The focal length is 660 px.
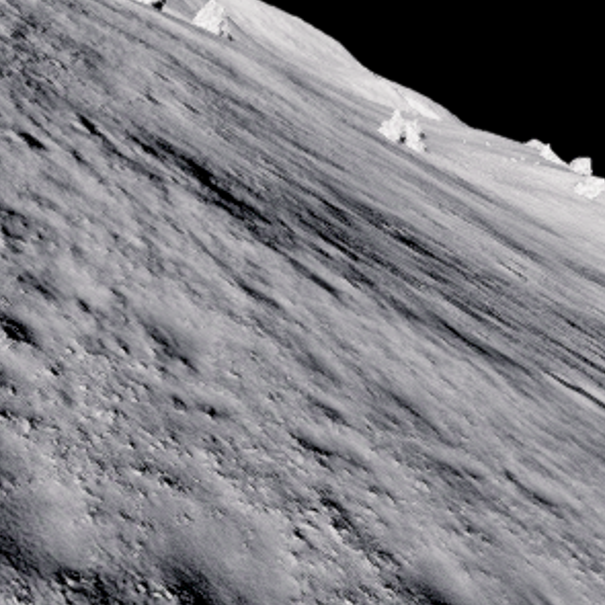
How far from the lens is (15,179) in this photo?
11.1 metres

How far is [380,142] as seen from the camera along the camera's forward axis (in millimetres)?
62046

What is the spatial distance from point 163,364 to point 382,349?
5312 mm

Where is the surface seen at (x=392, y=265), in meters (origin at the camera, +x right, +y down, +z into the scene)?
(2.73, -1.18, 19.41)

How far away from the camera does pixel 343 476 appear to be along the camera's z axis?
7.97 meters

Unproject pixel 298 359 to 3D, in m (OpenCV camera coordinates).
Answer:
(-0.03, 0.82, 10.26)

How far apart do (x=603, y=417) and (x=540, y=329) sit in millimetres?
6262

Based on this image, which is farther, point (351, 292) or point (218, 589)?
point (351, 292)

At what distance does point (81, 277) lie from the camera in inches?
362

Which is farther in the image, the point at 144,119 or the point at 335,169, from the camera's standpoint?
the point at 335,169

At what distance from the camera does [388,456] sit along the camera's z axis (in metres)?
8.93

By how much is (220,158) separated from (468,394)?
12154 millimetres

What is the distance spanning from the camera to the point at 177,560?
568cm

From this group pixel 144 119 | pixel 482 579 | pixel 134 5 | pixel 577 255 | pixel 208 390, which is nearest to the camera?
pixel 482 579

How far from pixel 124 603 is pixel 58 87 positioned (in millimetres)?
17036

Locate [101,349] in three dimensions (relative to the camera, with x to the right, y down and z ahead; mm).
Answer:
(-2293, 493, 7873)

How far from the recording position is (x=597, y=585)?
28.1 feet

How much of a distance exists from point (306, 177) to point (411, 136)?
48157 millimetres

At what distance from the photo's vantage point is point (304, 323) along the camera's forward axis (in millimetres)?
11756

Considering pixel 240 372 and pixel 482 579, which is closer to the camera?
pixel 482 579

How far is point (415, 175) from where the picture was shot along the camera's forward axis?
50.5m

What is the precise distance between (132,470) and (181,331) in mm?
3107

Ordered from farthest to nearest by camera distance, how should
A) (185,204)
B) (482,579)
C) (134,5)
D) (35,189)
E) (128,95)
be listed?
(134,5) → (128,95) → (185,204) → (35,189) → (482,579)
